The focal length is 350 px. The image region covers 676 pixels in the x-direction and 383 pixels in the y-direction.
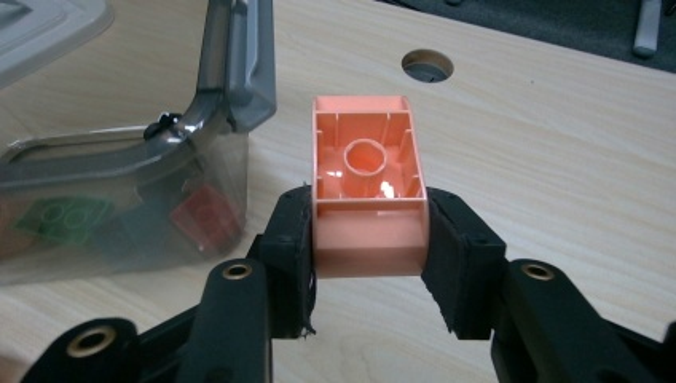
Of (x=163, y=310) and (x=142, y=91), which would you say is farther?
(x=142, y=91)

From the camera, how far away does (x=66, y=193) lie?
4.37 inches

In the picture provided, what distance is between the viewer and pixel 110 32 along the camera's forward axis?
361 mm

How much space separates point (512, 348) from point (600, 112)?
1.056ft

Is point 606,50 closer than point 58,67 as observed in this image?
No

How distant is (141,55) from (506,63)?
1.181 feet

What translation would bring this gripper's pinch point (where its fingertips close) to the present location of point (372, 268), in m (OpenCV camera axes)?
(0.000, 0.014, -0.020)

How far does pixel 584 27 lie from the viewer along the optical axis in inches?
56.84

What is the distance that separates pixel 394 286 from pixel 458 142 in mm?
133

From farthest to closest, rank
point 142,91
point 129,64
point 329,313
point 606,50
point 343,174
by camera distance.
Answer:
point 606,50, point 129,64, point 142,91, point 329,313, point 343,174

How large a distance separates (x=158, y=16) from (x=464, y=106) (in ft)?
1.104

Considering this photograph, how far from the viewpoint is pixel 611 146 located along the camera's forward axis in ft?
0.922

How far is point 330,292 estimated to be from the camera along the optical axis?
21.9cm

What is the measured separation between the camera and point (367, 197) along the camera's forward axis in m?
0.104

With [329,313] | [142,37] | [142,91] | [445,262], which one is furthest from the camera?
[142,37]

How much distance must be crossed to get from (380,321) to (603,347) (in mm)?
170

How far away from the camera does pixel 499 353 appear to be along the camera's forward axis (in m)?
0.069

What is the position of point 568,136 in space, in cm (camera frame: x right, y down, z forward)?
(19.2, -4.6, 28.6)

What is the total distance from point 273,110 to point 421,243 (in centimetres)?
8.6

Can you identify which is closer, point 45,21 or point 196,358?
point 196,358

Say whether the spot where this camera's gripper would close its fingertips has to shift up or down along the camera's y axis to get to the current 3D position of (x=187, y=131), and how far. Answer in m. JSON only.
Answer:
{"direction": "up", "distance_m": 0.027}

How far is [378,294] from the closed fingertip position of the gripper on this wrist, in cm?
12.2

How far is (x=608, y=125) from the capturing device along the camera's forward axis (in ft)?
0.961

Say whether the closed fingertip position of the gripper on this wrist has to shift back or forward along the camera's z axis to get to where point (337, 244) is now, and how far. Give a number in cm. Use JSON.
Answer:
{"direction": "back", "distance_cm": 2.3}

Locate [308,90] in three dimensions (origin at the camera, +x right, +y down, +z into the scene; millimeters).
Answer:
(-26, -92, 315)

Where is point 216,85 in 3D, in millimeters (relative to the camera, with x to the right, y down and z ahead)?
(-46, -40, 131)

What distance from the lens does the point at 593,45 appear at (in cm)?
138.6
